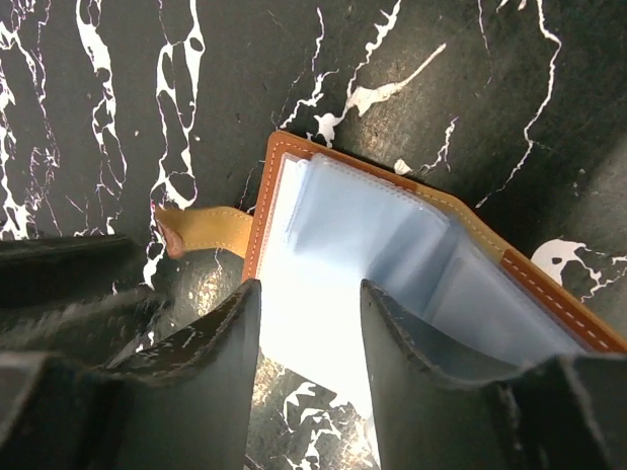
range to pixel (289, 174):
146 millimeters.
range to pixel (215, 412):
76 millimeters.
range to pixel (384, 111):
133 millimeters.
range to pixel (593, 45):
102 millimeters.
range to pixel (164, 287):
220 millimeters.
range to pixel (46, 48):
204 millimeters.
